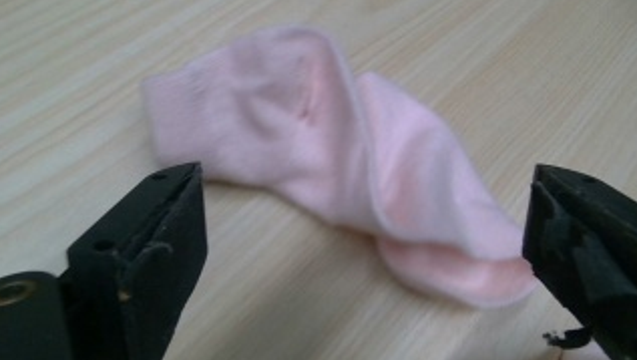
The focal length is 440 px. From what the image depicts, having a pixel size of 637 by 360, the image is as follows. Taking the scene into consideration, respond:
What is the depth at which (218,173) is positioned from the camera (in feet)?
0.476

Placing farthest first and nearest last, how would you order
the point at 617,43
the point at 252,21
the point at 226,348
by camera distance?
1. the point at 617,43
2. the point at 252,21
3. the point at 226,348

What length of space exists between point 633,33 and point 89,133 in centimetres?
26.4

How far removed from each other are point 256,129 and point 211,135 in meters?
0.014

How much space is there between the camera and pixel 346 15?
191mm

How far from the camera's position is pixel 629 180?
0.186m

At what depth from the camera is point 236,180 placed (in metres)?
0.148

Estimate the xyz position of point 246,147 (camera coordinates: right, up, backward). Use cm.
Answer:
(-2.4, 1.1, -14.5)

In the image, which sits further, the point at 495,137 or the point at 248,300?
the point at 495,137

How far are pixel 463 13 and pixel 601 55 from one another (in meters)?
0.075

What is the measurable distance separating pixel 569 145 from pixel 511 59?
4.8 centimetres

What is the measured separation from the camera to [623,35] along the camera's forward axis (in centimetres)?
22.1

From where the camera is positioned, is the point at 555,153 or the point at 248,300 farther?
the point at 555,153

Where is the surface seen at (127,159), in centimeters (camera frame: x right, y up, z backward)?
(-6.5, 0.7, -15.0)

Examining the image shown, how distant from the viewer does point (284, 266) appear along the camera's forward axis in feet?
0.480

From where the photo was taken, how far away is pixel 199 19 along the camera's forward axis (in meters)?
0.177

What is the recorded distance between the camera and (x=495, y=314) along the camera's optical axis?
0.501 feet

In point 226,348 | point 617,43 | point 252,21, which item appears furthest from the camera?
point 617,43

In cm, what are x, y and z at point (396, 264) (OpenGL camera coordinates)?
(2.6, -2.8, -14.3)

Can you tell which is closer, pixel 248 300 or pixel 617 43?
pixel 248 300

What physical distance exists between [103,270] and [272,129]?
0.086m

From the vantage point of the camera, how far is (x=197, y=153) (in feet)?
0.461

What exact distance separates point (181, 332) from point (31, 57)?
112 mm
